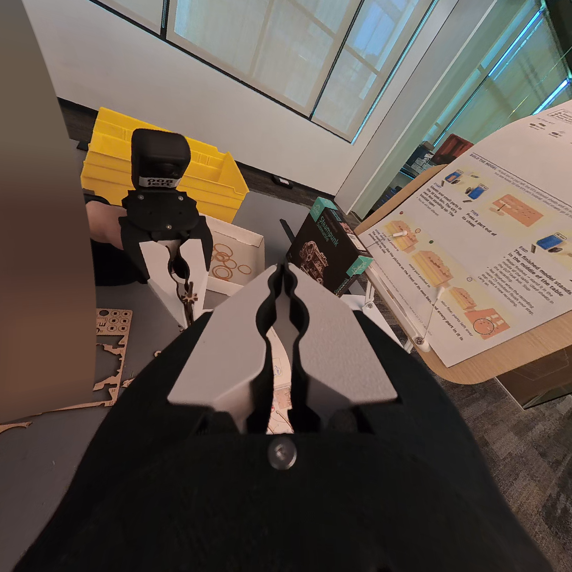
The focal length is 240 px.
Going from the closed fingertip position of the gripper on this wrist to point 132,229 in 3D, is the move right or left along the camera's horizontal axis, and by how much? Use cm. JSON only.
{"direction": "left", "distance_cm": 15.6}

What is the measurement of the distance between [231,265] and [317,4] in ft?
9.876

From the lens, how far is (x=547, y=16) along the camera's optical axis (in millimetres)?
2804

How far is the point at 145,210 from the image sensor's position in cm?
25.6

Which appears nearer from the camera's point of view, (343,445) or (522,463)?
(343,445)

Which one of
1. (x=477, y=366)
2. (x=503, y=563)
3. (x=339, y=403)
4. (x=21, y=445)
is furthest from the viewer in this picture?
(x=477, y=366)

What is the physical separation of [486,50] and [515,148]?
349.3 centimetres

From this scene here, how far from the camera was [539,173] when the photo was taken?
13.57 inches

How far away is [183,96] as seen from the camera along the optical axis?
226.1 cm

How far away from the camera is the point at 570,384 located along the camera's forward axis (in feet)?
5.878

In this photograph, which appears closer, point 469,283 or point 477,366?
point 477,366

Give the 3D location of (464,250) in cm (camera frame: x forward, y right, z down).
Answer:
(37.4, 27.8, -5.5)

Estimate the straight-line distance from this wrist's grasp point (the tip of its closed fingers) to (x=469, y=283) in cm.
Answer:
34.3

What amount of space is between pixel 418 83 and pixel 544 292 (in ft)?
11.440

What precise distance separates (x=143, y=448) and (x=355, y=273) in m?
0.396

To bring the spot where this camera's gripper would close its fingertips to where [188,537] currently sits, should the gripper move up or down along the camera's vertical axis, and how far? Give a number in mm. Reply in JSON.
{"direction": "down", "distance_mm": 55}

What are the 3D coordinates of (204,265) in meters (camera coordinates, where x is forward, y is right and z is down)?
(0.269, -0.092, -0.023)

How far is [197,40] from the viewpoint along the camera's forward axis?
2.073 metres

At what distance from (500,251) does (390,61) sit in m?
3.469

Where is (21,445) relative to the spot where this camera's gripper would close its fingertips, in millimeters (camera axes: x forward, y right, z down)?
(61, -235, 156)

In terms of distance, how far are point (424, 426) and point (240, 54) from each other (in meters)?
3.111

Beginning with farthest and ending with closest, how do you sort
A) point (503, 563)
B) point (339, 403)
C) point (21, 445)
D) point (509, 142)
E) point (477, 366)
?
1. point (509, 142)
2. point (477, 366)
3. point (21, 445)
4. point (339, 403)
5. point (503, 563)

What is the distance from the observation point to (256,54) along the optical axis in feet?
7.413

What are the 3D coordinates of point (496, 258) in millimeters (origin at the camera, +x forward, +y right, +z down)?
(345, 302, -40)

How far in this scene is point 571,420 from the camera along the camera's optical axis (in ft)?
7.363

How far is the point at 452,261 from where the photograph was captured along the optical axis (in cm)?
38.1

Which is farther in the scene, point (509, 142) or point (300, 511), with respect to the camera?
point (509, 142)
